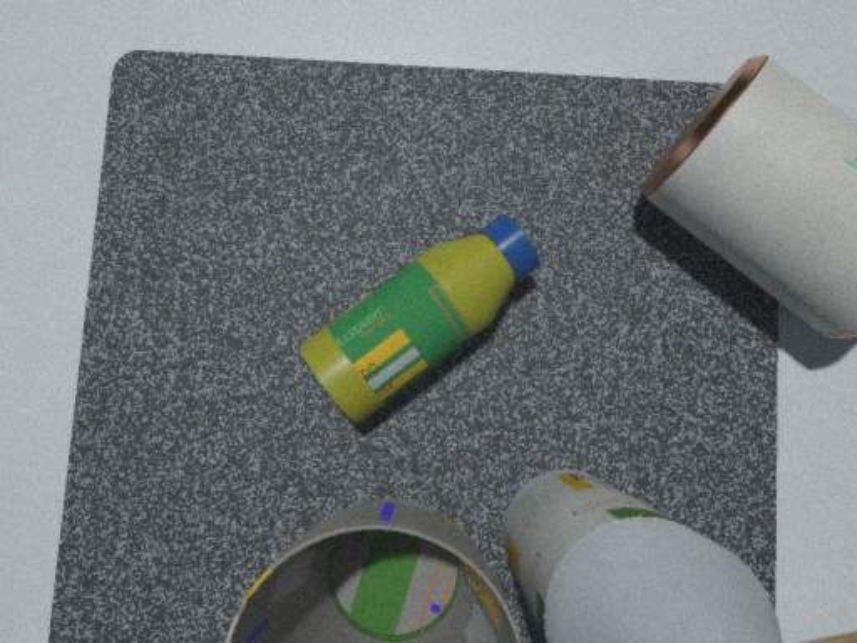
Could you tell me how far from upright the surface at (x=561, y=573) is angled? About 0 deg.
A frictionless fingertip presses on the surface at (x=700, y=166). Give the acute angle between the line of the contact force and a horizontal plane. About 42 deg.
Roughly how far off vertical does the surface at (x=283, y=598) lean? About 7 deg.
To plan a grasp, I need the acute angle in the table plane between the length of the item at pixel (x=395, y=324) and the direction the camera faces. About 53 deg.
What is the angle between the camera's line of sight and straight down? About 6 deg.
